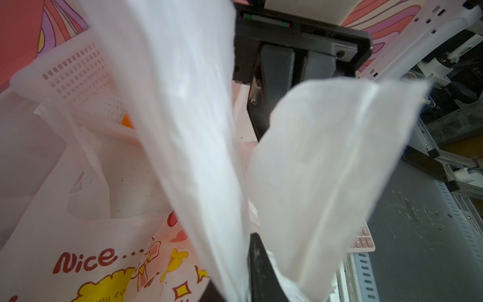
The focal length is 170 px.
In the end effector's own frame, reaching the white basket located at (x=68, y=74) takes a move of 33.8 centimetres to the left, 6.0 centimetres up and 29.0 centimetres forward.
